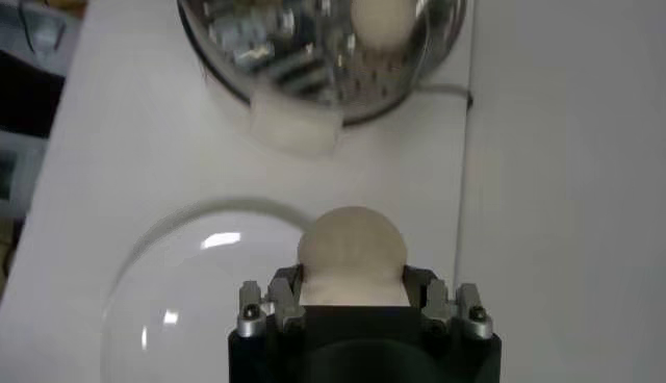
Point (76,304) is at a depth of 42.1 cm.
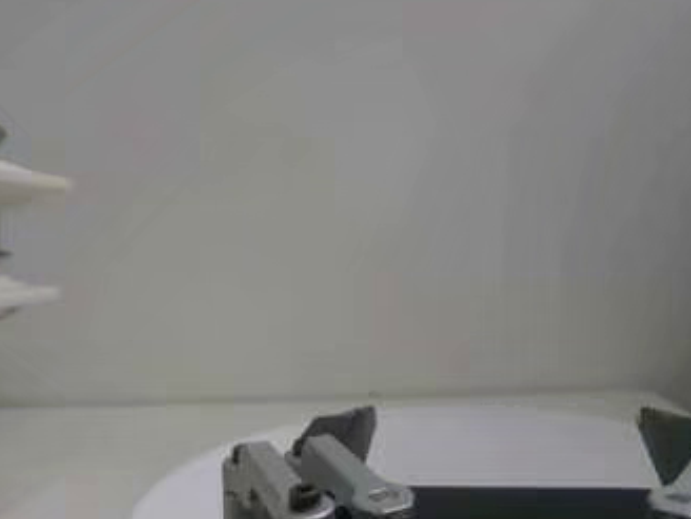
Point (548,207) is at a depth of 70.3 cm.
